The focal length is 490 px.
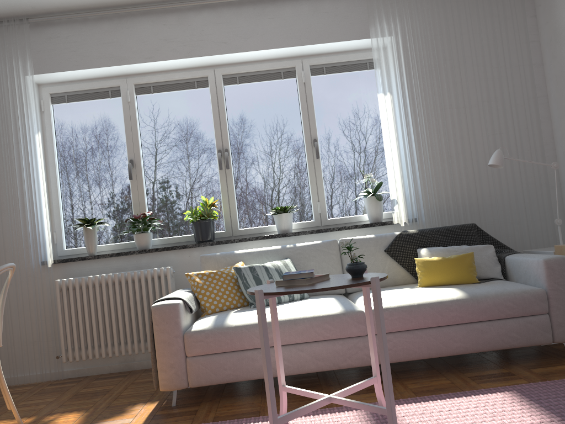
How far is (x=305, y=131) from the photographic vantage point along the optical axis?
420 cm

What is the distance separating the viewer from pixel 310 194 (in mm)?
4186

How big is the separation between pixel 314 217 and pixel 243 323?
1.58 meters

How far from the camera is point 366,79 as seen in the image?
4271mm

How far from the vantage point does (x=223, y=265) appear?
3.56 meters

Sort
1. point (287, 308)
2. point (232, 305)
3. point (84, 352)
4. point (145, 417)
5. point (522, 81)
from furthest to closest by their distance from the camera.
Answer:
point (522, 81) > point (84, 352) > point (232, 305) > point (287, 308) > point (145, 417)

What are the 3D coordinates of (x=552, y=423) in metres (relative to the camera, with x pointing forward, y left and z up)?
(1.98, -1.09, -0.82)

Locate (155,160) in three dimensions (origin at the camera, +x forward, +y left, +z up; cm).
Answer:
(421, 109, 51)

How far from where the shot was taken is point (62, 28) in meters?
3.99

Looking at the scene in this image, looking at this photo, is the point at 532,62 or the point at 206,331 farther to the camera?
the point at 532,62

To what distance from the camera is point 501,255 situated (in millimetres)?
3374

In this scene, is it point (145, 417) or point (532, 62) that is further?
point (532, 62)

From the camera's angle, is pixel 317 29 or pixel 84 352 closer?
pixel 84 352

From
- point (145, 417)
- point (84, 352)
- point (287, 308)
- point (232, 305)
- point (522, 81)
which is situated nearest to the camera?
point (145, 417)

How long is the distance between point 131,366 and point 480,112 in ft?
11.3

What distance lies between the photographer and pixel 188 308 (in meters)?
2.89

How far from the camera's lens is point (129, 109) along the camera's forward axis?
4188 millimetres

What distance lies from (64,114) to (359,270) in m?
3.26

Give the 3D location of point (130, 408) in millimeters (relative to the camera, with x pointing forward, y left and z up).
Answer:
(2866, 890, -1102)

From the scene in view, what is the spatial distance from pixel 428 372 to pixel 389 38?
8.51ft

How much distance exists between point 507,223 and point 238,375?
2.48 meters

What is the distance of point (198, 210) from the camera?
3915 millimetres

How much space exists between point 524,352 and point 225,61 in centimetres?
315
